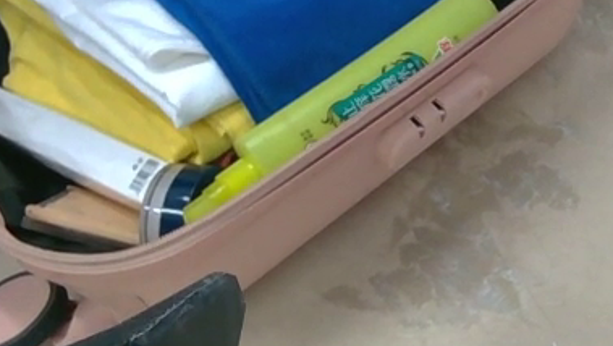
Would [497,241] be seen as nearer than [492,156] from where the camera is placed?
Yes

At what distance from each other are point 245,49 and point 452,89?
11.5 cm

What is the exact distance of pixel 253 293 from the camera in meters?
0.44

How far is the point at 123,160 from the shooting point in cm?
42.3

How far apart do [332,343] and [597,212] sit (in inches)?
7.27

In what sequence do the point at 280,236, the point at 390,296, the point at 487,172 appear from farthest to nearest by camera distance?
the point at 487,172, the point at 390,296, the point at 280,236

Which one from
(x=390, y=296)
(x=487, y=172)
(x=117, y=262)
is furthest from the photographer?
(x=487, y=172)

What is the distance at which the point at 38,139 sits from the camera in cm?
45.9

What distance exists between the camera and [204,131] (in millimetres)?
407

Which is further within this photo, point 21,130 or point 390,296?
point 21,130

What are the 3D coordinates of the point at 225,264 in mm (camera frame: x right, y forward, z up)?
(-38, 368, -46)

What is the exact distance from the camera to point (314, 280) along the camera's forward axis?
1.433ft

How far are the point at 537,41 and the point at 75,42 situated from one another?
281mm

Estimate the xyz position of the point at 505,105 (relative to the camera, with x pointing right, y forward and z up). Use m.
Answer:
(0.142, 0.487, 0.048)

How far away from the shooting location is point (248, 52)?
39.6cm

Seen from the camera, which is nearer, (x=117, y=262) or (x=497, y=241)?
(x=117, y=262)

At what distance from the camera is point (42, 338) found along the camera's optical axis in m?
0.40

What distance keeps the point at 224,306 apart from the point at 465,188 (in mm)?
334

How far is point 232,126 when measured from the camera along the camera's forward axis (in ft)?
1.32

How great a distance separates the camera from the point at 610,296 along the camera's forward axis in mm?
390

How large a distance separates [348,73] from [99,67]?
0.545 feet

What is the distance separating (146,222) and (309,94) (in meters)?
0.11

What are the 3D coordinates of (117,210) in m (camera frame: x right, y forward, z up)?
(-0.101, 0.417, -0.021)
